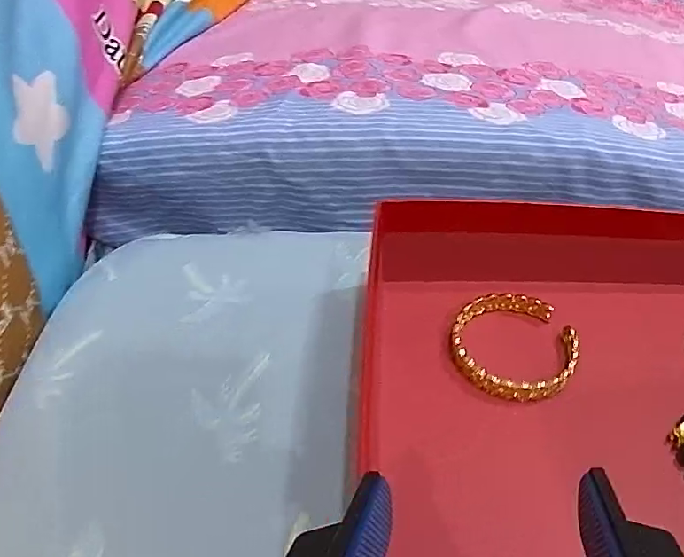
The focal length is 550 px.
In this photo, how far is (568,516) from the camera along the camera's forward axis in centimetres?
17.2

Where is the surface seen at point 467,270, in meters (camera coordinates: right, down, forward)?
(0.062, -0.004, 0.266)

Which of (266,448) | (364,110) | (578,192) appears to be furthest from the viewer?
(364,110)

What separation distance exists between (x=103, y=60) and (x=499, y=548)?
41.3 centimetres

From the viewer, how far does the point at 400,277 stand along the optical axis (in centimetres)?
27.2

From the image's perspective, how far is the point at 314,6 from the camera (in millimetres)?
575

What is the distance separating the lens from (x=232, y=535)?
0.184 m

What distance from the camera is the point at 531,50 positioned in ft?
1.494

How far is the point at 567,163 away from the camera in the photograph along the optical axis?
1.036 feet

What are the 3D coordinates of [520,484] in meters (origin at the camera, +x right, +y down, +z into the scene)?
(0.065, 0.077, 0.186)

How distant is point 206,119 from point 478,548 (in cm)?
31.2

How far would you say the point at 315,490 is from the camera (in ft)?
0.641

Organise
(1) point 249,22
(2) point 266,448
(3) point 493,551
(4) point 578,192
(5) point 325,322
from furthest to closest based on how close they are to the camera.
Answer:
(1) point 249,22, (4) point 578,192, (5) point 325,322, (2) point 266,448, (3) point 493,551

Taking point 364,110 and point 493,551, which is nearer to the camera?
point 493,551

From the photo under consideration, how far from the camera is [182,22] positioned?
50.9cm

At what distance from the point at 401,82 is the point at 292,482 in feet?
0.969

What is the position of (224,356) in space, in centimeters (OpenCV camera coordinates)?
(-5.6, 3.5, 25.1)

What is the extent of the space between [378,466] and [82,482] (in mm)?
129

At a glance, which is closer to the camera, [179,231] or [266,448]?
[266,448]

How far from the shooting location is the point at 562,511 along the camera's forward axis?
0.174m

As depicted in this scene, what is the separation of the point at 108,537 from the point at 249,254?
0.171 meters

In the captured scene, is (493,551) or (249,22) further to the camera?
(249,22)

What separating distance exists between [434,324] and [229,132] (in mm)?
194
